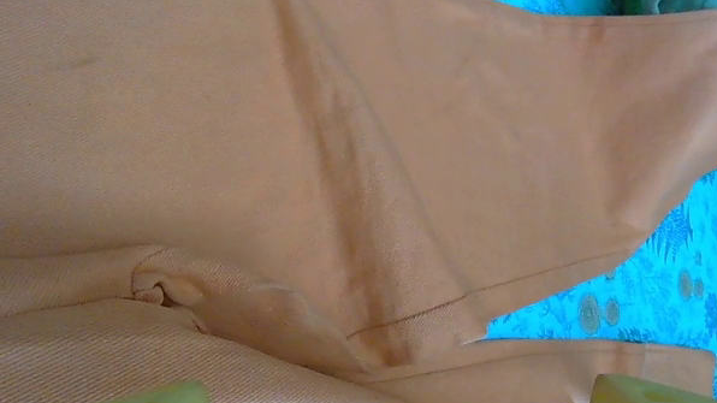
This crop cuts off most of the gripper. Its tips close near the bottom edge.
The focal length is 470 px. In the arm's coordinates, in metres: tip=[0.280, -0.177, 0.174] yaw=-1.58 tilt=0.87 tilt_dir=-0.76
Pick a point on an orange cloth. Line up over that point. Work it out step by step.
Orange cloth: at (295, 161)
Going straight down, the gripper lands at: (227, 355)
Offset right in the image ~ 0.054 m
Offset up in the image ~ 0.095 m
Image right, in the arm's axes = (cos(yaw), sin(yaw)) = (cos(-1.58), sin(-1.58)) = (-0.009, -1.000)
Image up, in the arm's axes = (-sin(yaw), cos(yaw)) = (1.000, -0.009)
Move = offset right * image right + offset up * image up = 0.054 * (-0.009, -1.000) + 0.095 * (1.000, -0.009) = (0.095, -0.055) m
New position = tip + move = (0.280, -0.177) + (0.095, -0.055) = (0.375, -0.232) m
Distance to move = sqrt(0.095**2 + (-0.055)**2) = 0.110 m
Lined up before moving (within 0.02 m)? 0.110 >= 0.02, so no
